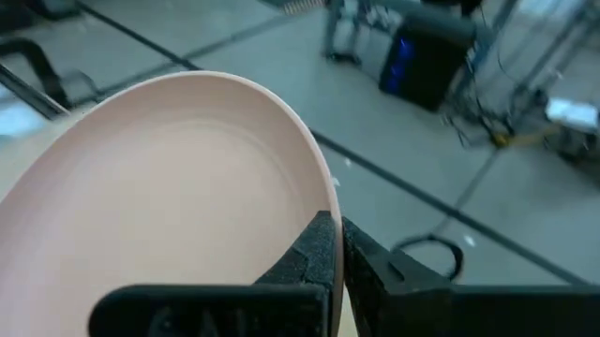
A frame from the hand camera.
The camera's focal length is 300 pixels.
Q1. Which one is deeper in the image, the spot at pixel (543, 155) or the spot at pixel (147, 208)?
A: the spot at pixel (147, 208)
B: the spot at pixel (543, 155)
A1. B

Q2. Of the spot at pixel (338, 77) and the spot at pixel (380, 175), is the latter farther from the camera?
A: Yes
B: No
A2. B

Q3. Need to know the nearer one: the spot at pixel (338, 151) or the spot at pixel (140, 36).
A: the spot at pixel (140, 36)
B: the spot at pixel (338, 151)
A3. B

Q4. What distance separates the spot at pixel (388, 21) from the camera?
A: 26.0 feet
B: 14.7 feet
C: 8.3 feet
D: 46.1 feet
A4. C

